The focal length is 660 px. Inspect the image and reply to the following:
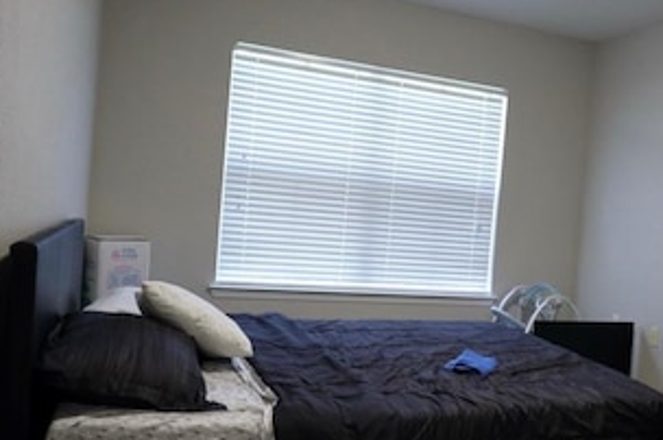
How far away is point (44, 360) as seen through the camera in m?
2.09

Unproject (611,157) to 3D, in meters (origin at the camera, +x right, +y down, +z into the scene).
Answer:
(2.00, -0.45, 4.42)

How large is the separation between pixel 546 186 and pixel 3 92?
11.9 ft

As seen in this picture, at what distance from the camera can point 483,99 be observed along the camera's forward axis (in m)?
4.61

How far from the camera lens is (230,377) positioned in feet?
8.40

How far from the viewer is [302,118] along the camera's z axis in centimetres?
437

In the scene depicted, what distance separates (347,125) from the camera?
14.5 ft

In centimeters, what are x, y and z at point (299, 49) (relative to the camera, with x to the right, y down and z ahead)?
(-17, -107, 428)

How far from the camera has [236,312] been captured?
424 centimetres

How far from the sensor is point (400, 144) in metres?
4.51

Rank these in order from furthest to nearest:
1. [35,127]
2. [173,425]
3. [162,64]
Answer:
[162,64], [35,127], [173,425]

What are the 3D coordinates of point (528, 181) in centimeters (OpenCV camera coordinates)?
(146, -28, 466)

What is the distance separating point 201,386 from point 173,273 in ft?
6.80

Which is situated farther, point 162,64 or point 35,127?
point 162,64

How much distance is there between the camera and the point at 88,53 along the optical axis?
3.60 m

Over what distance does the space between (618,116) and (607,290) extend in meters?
1.25

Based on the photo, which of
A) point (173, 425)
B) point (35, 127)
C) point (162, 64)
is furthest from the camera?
point (162, 64)

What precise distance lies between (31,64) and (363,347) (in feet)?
5.65

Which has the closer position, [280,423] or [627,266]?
[280,423]

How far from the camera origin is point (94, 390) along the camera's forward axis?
2.08 meters

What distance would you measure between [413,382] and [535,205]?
254cm

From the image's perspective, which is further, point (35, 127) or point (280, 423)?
point (35, 127)

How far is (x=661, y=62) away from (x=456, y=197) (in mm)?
1657
